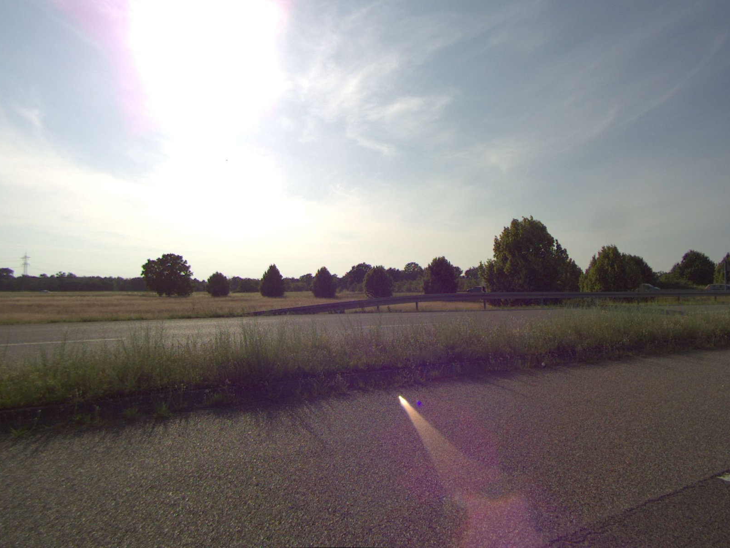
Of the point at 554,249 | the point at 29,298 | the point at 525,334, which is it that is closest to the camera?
the point at 525,334

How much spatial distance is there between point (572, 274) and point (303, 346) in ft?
220

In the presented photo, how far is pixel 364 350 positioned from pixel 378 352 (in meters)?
0.39

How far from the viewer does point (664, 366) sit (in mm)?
7759

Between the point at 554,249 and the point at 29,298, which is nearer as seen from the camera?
the point at 554,249

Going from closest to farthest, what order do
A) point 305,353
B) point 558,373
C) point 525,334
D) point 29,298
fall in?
1. point 305,353
2. point 558,373
3. point 525,334
4. point 29,298

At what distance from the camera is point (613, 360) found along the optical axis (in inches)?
322

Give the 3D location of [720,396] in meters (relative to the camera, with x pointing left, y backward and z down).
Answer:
(-4.57, -6.03, 1.52)

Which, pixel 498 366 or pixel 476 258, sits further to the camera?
pixel 476 258

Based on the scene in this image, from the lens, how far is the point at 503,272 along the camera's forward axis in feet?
96.0

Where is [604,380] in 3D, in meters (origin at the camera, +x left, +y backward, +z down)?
(-3.45, -6.67, 1.47)

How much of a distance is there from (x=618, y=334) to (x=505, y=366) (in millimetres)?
3841

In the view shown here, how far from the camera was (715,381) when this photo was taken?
683cm

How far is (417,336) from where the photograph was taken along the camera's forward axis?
26.0 ft

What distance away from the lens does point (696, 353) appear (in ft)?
30.2

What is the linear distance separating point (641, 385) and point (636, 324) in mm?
4533

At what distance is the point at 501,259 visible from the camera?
2925 cm

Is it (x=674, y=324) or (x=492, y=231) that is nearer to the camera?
(x=674, y=324)

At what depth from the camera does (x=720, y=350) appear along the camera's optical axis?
9615 millimetres

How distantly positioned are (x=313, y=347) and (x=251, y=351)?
3.86 ft

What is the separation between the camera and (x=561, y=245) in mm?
29141

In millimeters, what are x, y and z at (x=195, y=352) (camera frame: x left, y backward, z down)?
(2239, -5801, 988)

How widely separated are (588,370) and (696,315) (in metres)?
7.16
